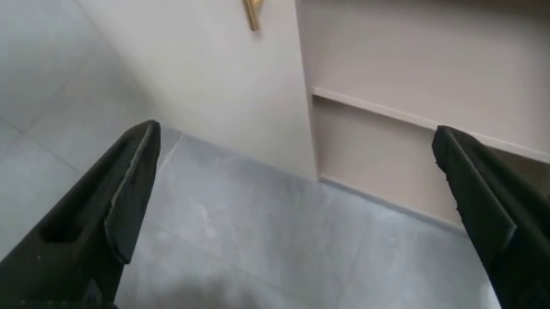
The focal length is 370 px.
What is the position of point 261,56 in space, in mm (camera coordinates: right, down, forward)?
(-18, -132, 487)

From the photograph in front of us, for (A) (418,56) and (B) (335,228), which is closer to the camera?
(A) (418,56)

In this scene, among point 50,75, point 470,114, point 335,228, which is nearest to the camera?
point 470,114

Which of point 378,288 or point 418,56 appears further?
point 378,288

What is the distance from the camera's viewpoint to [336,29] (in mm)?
594

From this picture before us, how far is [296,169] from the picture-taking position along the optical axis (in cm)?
77.9

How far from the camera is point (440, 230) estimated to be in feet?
2.63

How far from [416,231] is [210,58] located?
578 mm

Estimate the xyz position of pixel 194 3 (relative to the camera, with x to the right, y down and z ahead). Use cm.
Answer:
(-9.9, -18.7, 44.5)

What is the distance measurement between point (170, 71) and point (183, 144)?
1.314 ft

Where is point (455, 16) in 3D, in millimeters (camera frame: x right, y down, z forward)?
(286, -219, 569)

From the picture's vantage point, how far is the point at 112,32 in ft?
2.02

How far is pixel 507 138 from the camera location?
462mm

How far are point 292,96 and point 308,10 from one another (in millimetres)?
181

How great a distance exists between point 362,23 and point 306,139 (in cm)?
21.4

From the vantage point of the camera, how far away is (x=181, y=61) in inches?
23.44

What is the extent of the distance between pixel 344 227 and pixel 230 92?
424 millimetres

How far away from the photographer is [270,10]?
0.40m

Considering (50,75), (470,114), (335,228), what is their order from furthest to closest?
(335,228) > (50,75) > (470,114)

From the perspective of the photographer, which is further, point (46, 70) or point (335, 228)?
point (335, 228)

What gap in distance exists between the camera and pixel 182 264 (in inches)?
34.28

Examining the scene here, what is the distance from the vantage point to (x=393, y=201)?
733 mm

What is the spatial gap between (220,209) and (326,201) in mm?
263
